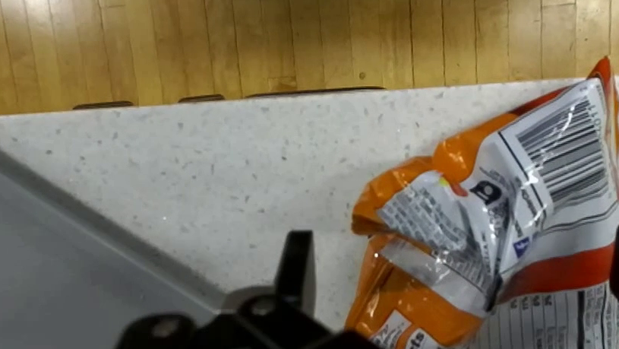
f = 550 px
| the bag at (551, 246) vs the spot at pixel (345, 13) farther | The spot at pixel (345, 13) |
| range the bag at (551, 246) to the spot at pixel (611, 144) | 38 mm |
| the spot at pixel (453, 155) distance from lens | 192 mm |
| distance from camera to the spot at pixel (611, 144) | 169 mm |
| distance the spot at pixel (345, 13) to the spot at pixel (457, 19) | 211 mm |
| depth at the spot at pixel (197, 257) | 250 mm |
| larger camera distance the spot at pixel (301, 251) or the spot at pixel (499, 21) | The spot at pixel (499, 21) |
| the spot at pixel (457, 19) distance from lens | 1010 mm |
